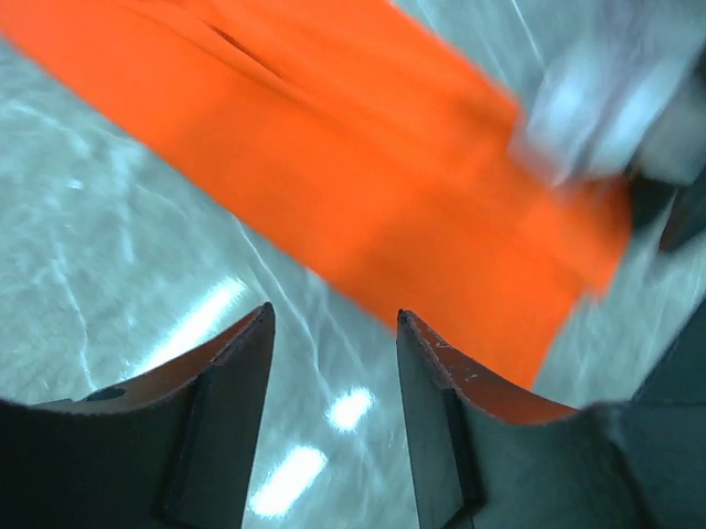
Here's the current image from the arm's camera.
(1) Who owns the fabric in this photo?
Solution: I can't tell from the photo who owns the fabric.
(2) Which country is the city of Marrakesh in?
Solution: Marrakesh is in Morocco.
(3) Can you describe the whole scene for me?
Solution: A bright orange piece of fabric lies diagonally across a shiny grey-green surface with pale, marble-like veins. Two dark gripper fingers reach in from the bottom, and a blurry pale and dark object is at the upper right. Bright patches of light reflect off the surface.
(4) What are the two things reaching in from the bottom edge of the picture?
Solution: Dark gripper fingers
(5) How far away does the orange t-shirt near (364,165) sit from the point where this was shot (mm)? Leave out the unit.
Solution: 324
